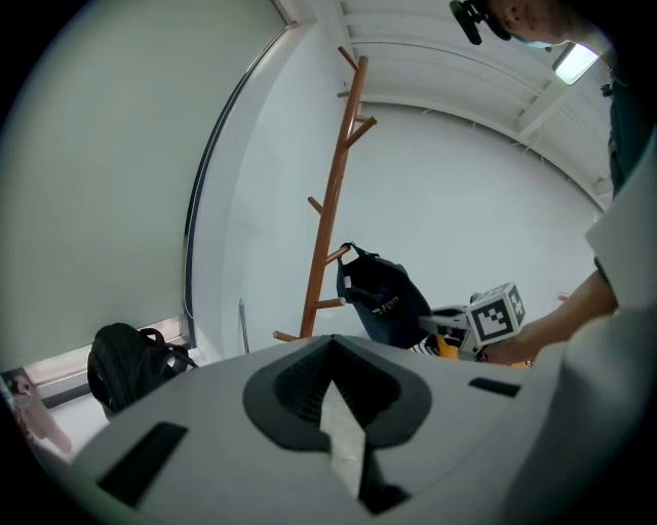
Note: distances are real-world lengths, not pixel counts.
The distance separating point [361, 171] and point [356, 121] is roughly 1184 millimetres.
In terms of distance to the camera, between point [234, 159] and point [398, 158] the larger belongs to point [398, 158].
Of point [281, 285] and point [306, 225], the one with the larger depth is point [306, 225].
